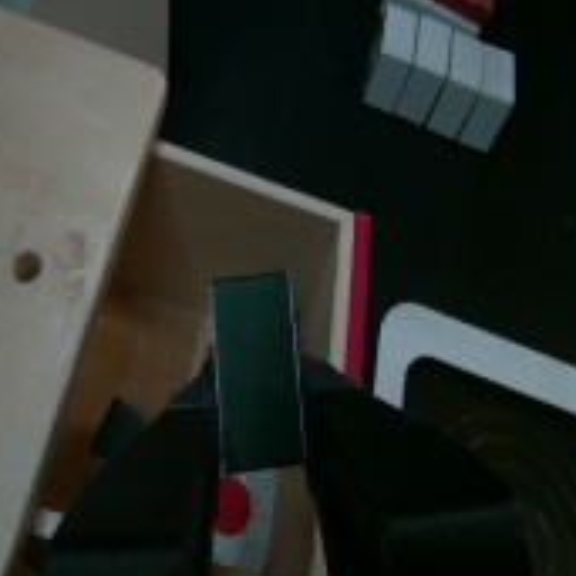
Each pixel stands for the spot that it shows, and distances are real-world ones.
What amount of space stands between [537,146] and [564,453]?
0.173 m

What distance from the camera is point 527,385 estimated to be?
0.278 m

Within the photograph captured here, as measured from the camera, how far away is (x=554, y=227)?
0.348 m

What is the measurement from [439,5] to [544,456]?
0.783 ft

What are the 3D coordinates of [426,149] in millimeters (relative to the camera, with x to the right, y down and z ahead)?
(89, -67, 352)

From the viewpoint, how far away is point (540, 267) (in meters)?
0.333

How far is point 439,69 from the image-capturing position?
336mm

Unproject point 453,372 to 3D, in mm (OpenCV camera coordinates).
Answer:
(82, 32, 270)

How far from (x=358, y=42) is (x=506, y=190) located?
0.126 meters

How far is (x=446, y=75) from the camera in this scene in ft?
1.103

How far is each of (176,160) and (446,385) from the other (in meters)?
0.154

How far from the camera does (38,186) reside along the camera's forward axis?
6.55 inches

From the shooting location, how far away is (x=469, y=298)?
313mm

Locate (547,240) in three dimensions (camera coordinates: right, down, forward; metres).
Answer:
(0.161, -0.022, 0.342)

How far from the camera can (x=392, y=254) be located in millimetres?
312

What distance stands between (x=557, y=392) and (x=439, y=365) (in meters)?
0.065

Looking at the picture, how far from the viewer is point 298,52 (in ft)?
1.192
